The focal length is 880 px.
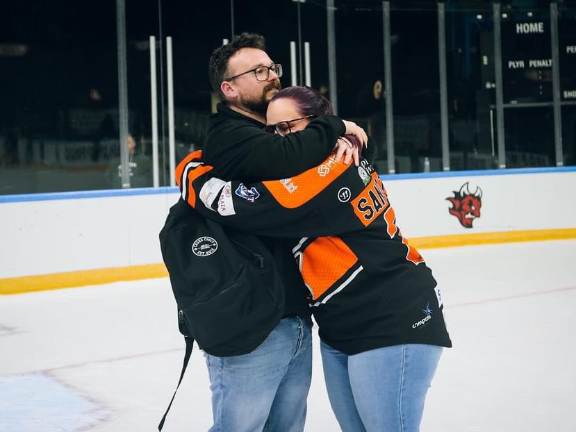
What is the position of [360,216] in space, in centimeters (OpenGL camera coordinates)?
(13, 0, -153)

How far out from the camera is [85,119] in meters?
7.35

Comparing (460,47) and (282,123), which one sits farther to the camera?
(460,47)

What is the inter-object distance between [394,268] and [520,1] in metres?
10.1

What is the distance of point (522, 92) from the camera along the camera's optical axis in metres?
8.83

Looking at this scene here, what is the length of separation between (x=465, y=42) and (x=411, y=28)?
2.10 feet

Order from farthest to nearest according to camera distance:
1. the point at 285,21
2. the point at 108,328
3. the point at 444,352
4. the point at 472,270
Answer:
1. the point at 285,21
2. the point at 472,270
3. the point at 108,328
4. the point at 444,352

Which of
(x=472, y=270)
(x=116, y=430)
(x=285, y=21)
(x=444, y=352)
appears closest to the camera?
(x=116, y=430)

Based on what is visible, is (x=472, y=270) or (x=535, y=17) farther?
(x=535, y=17)

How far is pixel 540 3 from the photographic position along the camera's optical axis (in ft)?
34.7

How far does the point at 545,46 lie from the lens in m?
8.81

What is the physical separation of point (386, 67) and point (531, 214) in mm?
1978

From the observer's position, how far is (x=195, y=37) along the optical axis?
729 cm

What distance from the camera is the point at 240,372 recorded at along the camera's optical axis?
1548 millimetres

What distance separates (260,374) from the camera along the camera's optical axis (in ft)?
5.09

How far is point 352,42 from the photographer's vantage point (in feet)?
27.1

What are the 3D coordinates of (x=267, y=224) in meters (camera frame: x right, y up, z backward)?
(-0.04, -0.01, -1.49)

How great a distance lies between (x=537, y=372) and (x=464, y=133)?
5.53 m

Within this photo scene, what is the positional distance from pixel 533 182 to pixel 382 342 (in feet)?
24.0

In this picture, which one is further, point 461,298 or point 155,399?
point 461,298

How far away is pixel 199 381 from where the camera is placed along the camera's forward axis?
135 inches

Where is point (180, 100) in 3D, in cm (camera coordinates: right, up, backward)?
(-89, 95, -724)

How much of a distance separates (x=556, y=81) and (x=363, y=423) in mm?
7879
